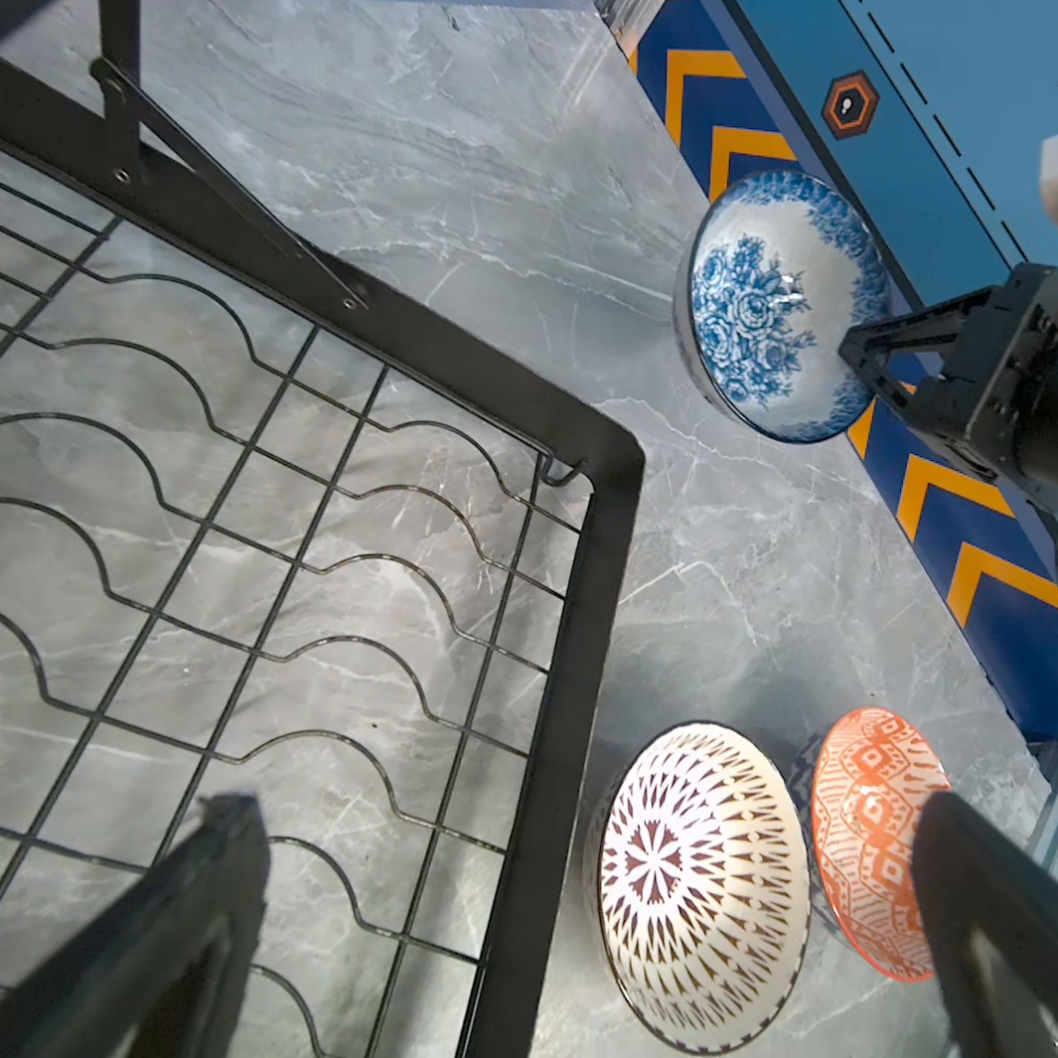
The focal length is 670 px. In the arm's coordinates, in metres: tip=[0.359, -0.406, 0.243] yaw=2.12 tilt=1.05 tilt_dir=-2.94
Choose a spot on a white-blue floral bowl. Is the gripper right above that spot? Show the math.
White-blue floral bowl: at (782, 278)
Spot straight below the gripper: (302, 836)
Error right in the image: about 0.169 m
Error up in the image: about 0.239 m
Image right, in the arm's axes = (cos(yaw), sin(yaw)) = (cos(2.12), sin(2.12)) = (-0.522, 0.853)
Image up, in the arm's axes = (-sin(yaw), cos(yaw)) = (-0.853, -0.522)
Move = error right * image right + error up * image up = 0.169 * (-0.522, 0.853) + 0.239 * (-0.853, -0.522) = (-0.292, 0.019) m
New position = tip + move = (0.359, -0.406) + (-0.292, 0.019) = (0.067, -0.387) m
Distance to move = sqrt((-0.292)^2 + 0.019^2) = 0.293 m
Lined up (within 0.02 m)? 0.293 >= 0.02, so no
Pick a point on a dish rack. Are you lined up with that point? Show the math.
Dish rack: at (133, 527)
Spot straight below the gripper: (302, 836)
Error right in the image: about -0.084 m
Error up in the image: about 0.102 m
Image right, in the arm's axes = (cos(yaw), sin(yaw)) = (cos(2.12), sin(2.12)) = (-0.522, 0.853)
Image up, in the arm's axes = (-sin(yaw), cos(yaw)) = (-0.853, -0.522)
Move = error right * image right + error up * image up = -0.084 * (-0.522, 0.853) + 0.102 * (-0.853, -0.522) = (-0.043, -0.125) m
New position = tip + move = (0.359, -0.406) + (-0.043, -0.125) = (0.316, -0.531) m
Distance to move = sqrt((-0.043)^2 + (-0.125)^2) = 0.132 m
Lined up (within 0.02 m)? 0.132 >= 0.02, so no
